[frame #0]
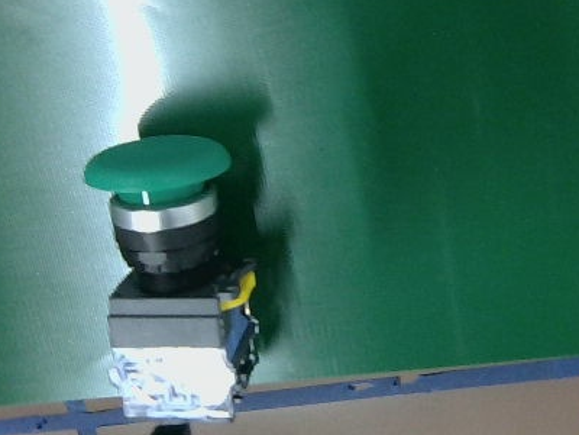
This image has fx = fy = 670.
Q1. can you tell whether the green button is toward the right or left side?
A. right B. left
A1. B

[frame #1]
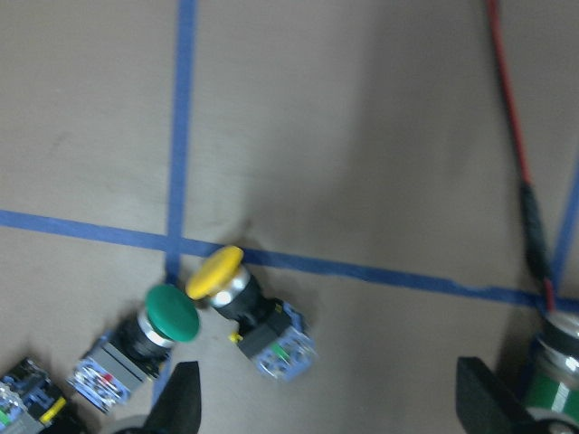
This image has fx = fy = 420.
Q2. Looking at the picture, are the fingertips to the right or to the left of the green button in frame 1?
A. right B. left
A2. A

